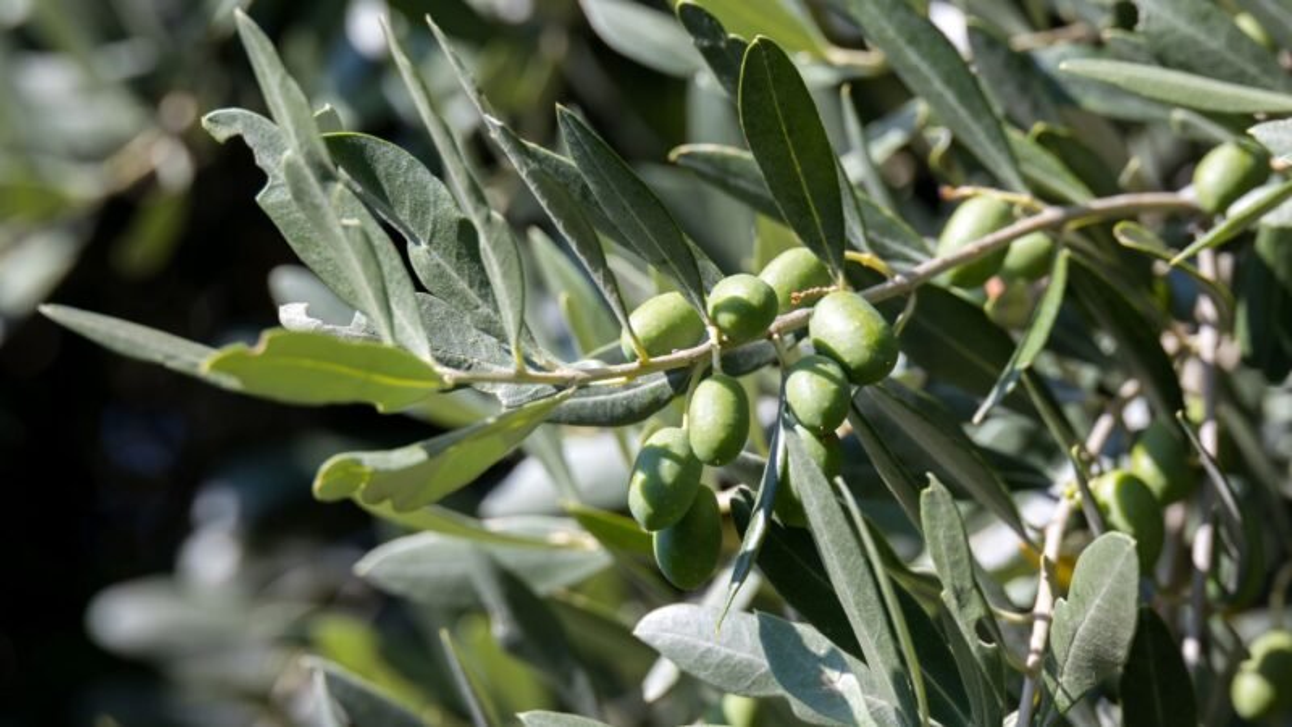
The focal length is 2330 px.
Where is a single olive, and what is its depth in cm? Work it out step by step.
Location: (692, 543)
Endpoints: (675, 585), (711, 490)
Size in the image = √((711 − 675)² + (585 − 490)²) = 102 px
True size ≈ 1.8 cm
Distance = focal length × true size ÷ size in the image = 2330 × 1.8 ÷ 102 = 41.1 cm
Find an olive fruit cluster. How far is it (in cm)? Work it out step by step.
Location: (727, 401)
Endpoints: (656, 559), (827, 272)
Size in the image = √((827 − 656)² + (559 − 272)²) = 334 px
True size ≈ 5.8 cm
Distance = focal length × true size ÷ size in the image = 2330 × 5.8 ÷ 334 = 40.5 cm
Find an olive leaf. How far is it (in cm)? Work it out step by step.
Location: (472, 204)
Endpoints: (388, 26), (520, 359)
Size in the image = √((520 − 388)² + (359 − 26)²) = 358 px
True size ≈ 6.1 cm
Distance = focal length × true size ÷ size in the image = 2330 × 6.1 ÷ 358 = 39.7 cm
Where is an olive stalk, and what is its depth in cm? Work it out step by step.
Location: (871, 296)
Endpoints: (451, 386), (1187, 199)
Size in the image = √((1187 − 451)² + (386 − 199)²) = 759 px
True size ≈ 15.2 cm
Distance = focal length × true size ÷ size in the image = 2330 × 15.2 ÷ 759 = 46.7 cm
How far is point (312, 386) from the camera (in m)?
0.372
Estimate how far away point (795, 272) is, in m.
0.439
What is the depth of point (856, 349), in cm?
40.4
